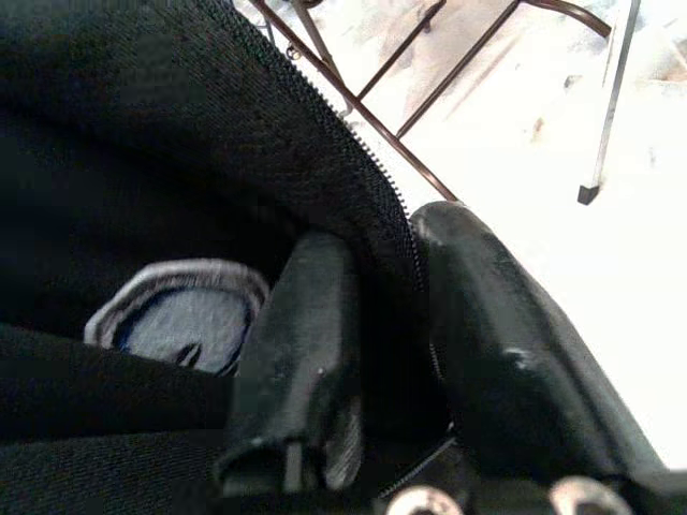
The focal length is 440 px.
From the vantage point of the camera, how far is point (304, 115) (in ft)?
0.224

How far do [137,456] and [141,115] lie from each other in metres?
0.063

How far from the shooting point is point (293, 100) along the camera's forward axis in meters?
0.068

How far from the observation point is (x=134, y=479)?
75 millimetres

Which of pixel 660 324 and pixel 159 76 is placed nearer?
pixel 159 76

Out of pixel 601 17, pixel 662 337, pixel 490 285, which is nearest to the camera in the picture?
pixel 490 285

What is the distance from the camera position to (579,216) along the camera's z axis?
2.605 feet

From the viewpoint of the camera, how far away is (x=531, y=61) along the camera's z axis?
1071 mm

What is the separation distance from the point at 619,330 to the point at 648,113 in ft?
1.390

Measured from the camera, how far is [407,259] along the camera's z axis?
75mm

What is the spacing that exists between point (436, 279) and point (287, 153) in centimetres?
3.2

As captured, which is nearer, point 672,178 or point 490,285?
point 490,285

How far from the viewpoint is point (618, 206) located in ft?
2.485

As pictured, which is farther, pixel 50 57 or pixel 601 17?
pixel 601 17

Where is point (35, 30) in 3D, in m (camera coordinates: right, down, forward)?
(-0.053, -0.037, 0.076)

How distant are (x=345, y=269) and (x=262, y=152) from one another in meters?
0.026

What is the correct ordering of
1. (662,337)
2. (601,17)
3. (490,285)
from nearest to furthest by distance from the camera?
(490,285), (662,337), (601,17)

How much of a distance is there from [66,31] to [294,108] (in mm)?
43

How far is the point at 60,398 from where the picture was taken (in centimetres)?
8.2

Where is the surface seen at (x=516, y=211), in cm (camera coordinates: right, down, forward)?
(36.5, -6.8, 88.3)

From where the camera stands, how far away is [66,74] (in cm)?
8.1

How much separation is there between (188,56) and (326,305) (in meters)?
0.045

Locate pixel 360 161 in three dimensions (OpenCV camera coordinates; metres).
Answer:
(0.003, -0.014, 0.072)
